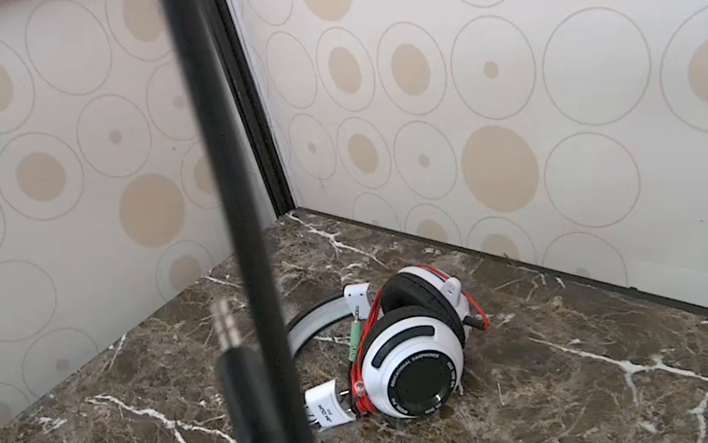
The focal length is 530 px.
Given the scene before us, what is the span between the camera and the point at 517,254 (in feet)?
2.293

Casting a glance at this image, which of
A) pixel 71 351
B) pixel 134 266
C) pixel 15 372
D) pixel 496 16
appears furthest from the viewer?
pixel 134 266

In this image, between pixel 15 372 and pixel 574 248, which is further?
pixel 15 372

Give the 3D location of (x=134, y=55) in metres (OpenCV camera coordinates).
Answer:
(-0.306, -0.209, 0.794)

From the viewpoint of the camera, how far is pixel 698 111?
49.3 centimetres

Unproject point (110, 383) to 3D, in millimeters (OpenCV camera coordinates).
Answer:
(-312, 197, 665)

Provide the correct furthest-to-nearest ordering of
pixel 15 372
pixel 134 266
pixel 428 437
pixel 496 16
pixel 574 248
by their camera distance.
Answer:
pixel 134 266
pixel 15 372
pixel 574 248
pixel 496 16
pixel 428 437

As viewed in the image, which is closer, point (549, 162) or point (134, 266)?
point (549, 162)

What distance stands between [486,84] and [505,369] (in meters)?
0.299

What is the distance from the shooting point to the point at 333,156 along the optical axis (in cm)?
86.2

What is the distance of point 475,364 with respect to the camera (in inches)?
21.10

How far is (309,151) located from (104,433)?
1.645ft

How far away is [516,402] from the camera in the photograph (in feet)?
1.582

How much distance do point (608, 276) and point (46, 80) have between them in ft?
2.394

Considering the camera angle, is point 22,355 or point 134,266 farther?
point 134,266

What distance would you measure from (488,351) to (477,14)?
1.084 ft

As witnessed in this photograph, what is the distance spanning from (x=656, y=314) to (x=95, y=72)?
29.28 inches

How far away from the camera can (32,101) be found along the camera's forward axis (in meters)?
0.707

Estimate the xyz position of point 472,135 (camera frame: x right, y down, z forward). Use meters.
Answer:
(0.144, -0.093, 0.670)

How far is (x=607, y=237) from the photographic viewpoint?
1.980ft

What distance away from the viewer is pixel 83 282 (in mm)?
772

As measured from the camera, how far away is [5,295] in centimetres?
70.3

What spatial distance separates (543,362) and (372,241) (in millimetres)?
335
